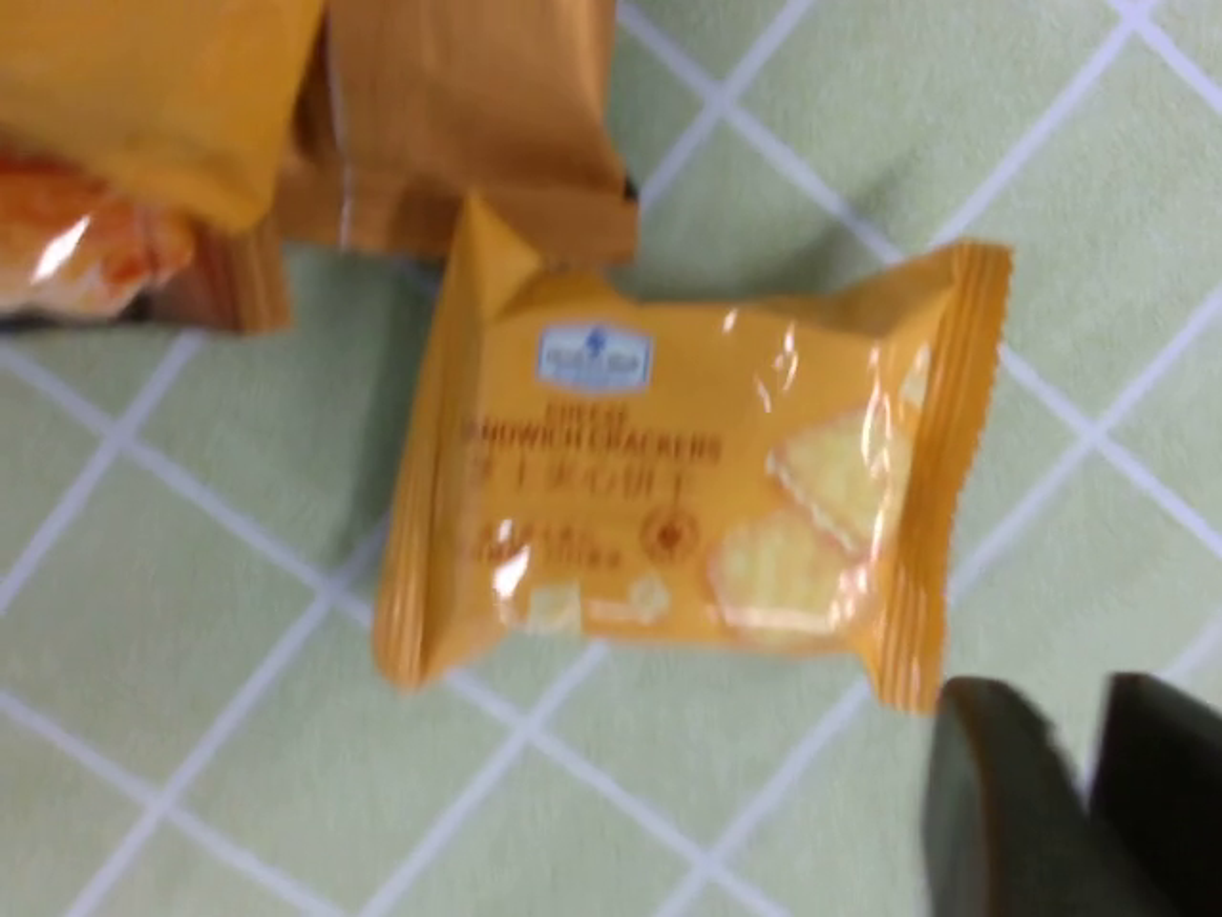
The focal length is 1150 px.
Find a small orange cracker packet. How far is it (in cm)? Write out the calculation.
Pixel: (688, 497)
Opposite edges: (407, 440), (962, 486)
Size in the image = sqrt((962 - 407)^2 + (486 - 440)^2) = 557 px
Actual size: about 8.4 cm
Distance from the camera = focal length * actual size / size in the image = 1150 * 8.4 / 557 = 17.3 cm
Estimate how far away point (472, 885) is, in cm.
20.7
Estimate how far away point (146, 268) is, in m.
0.159
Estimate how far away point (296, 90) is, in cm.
14.8
